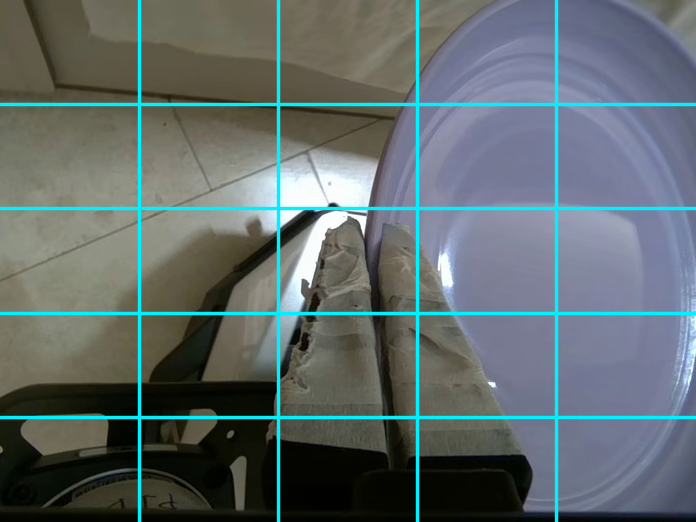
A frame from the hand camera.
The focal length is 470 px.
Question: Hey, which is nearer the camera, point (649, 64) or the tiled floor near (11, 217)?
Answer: point (649, 64)

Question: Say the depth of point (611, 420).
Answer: 19 cm

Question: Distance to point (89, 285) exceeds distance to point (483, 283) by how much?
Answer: 50 cm

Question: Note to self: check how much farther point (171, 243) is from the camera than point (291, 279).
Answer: 15 cm

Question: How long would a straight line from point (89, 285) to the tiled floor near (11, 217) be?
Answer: 13 cm

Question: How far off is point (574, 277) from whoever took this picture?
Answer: 19 cm

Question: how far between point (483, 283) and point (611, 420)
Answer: 8 cm

